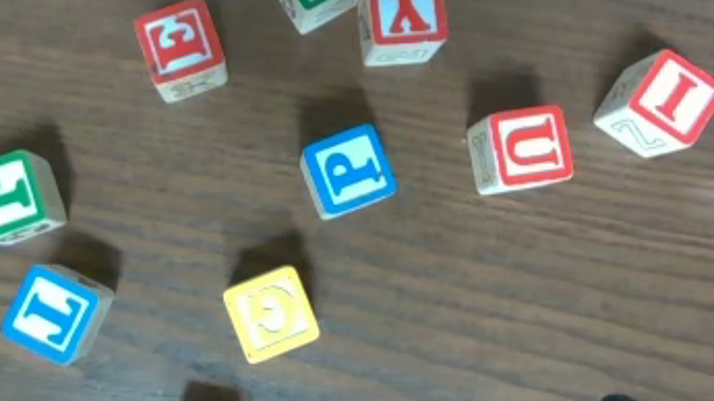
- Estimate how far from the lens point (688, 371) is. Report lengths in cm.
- 31.3 centimetres
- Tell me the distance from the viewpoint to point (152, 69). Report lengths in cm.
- 26.1 centimetres
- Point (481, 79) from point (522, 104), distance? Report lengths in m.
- 0.021 metres
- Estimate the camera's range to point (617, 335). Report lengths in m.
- 0.310 metres
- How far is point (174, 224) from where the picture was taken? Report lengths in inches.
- 11.3 inches
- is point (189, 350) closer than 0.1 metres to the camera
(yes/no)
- no
